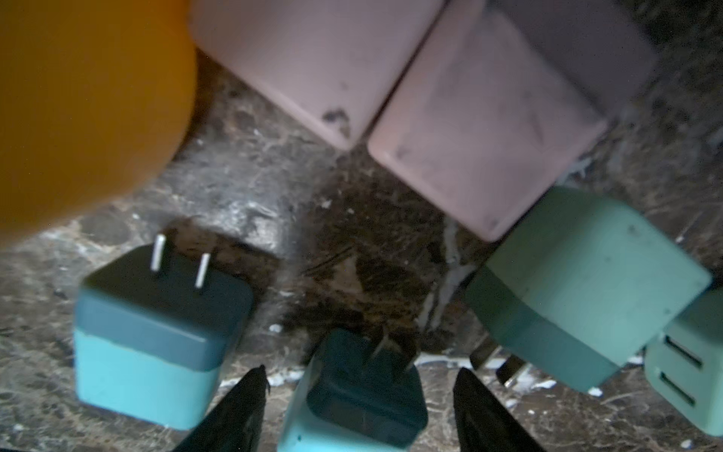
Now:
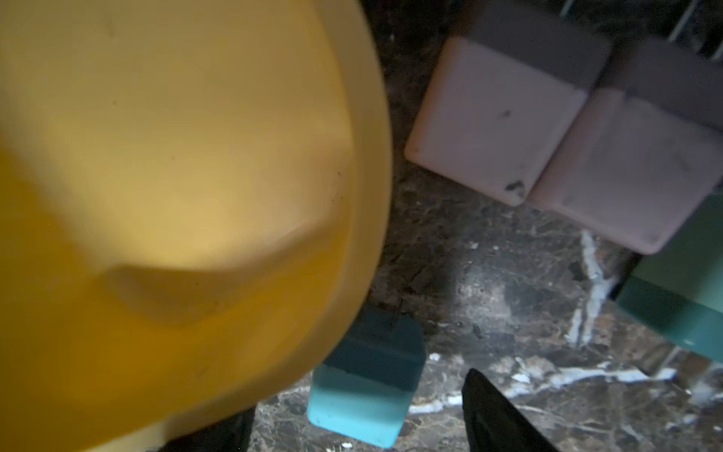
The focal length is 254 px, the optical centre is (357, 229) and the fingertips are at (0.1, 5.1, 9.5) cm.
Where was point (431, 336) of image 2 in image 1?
[271, 305]
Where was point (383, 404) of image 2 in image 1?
[172, 380]
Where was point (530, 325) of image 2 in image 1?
[381, 304]
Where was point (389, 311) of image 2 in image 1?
[216, 270]
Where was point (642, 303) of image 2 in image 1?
[481, 294]
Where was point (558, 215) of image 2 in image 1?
[392, 172]
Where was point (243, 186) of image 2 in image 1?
out of view
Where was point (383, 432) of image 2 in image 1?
[175, 413]
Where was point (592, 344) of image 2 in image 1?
[440, 330]
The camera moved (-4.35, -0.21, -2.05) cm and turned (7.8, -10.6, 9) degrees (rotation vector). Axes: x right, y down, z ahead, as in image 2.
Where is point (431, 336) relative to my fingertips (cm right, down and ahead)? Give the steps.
Same point in image 1: (271, 305)
Lens distortion: small
Corrected for the turn = (271, 305) rotated by (-7.8, 10.6, -9) degrees = (333, 350)
Shift in x = 333 - 431 = -98 px
Pixels from centre = 333 - 357 = -24 px
Depth = (focal length * move right - pixels from centre * move ahead) / shift = (254 * (-4.35) - (-24) * (-2.05)) / (-98) = (-1104.9 - 49.2) / (-98) = -1154.1 / (-98) = 11.8 cm
Right of the camera ~ 3.4 cm
Down from the camera ~ 4.6 cm
Offset = (right, down, depth) - fingertips = (3.4, 4.6, 11.8) - (0.1, 5.1, 9.5) = (3.3, -0.5, 2.3) cm
Between the fingers? no
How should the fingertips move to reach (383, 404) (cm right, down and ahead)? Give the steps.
Same point in image 1: (172, 380)
Lens distortion: small
Corrected for the turn = (172, 380) rotated by (-7.8, 10.6, -9) degrees = (249, 436)
Shift in x = 249 - 383 = -134 px
Pixels from centre = 249 - 357 = -108 px
Depth = (focal length * move right - pixels from centre * move ahead) / shift = (254 * (-4.35) - (-108) * (-2.05)) / (-134) = (-1104.9 - 221.4) / (-134) = -1326.3 / (-134) = 9.9 cm
Right of the camera ~ 1.0 cm
Down from the camera ~ 6.3 cm
Offset = (right, down, depth) - fingertips = (1.0, 6.3, 9.9) - (0.1, 5.1, 9.5) = (0.9, 1.2, 0.4) cm
Between the fingers? maybe
